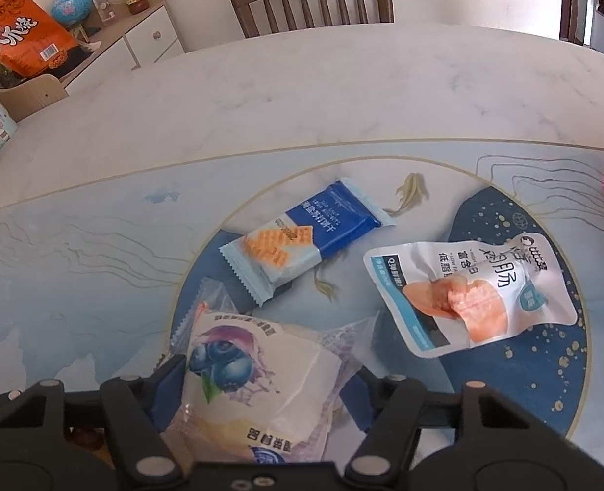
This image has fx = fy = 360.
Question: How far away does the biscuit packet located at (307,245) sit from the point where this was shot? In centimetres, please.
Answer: 20.7 cm or so.

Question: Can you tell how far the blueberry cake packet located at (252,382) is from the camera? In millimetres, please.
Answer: Maybe 116 mm.

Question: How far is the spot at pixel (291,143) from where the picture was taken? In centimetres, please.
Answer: 29.6 cm or so.

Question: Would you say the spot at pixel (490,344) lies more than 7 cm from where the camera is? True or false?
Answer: true

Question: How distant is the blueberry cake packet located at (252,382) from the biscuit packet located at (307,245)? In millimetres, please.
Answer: It comes to 104 mm.

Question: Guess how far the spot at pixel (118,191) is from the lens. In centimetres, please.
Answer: Maybe 30.8 cm.

